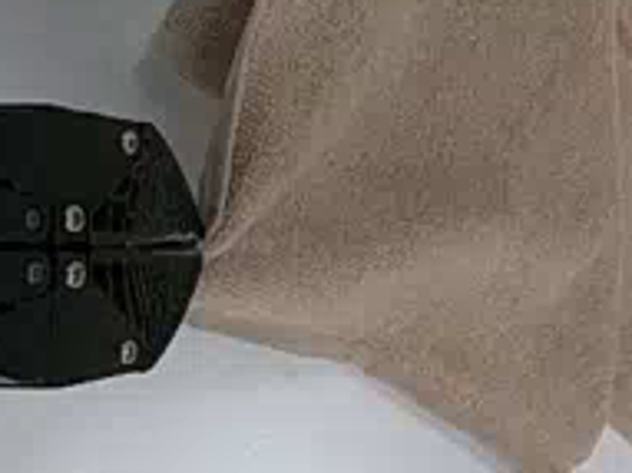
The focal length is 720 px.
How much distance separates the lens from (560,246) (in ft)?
1.193

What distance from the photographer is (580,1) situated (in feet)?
1.095

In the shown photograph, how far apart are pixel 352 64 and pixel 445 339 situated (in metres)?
0.143

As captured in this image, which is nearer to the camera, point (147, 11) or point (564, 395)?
point (147, 11)

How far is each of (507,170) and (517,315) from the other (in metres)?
0.079

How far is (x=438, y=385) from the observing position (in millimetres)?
358

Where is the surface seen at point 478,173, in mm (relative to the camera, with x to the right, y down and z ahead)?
(78, -30, 339)

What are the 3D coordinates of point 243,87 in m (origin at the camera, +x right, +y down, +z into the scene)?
(-0.026, -0.056, 0.278)

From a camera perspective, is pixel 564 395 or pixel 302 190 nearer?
pixel 302 190

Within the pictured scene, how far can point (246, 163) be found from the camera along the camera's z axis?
0.288 meters

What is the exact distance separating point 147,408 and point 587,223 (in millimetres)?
233

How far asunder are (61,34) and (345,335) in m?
0.166

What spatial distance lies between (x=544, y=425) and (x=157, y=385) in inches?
8.42

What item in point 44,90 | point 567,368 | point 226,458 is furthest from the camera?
point 567,368

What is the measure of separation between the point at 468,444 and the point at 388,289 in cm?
11.1

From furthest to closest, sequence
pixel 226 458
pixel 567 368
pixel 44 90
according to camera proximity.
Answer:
pixel 567 368
pixel 226 458
pixel 44 90

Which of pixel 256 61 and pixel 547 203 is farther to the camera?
pixel 547 203

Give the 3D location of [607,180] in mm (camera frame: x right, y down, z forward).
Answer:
(156, -30, 366)

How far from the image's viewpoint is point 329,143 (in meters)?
0.306

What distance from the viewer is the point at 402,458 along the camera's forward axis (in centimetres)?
36.0

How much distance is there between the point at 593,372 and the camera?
15.46 inches

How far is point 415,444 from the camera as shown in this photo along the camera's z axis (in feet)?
1.185

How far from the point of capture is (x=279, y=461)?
334 millimetres
